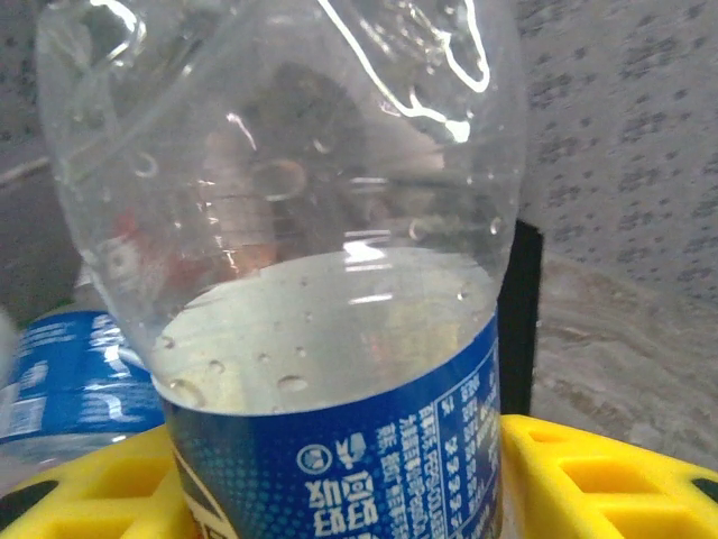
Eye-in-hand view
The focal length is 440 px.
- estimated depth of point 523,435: 0.08 m
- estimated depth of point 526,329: 0.52 m
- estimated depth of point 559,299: 0.63 m
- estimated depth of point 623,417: 0.58 m
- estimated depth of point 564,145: 0.51 m
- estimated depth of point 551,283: 0.64 m
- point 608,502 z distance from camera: 0.06 m
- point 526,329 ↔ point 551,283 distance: 0.16 m
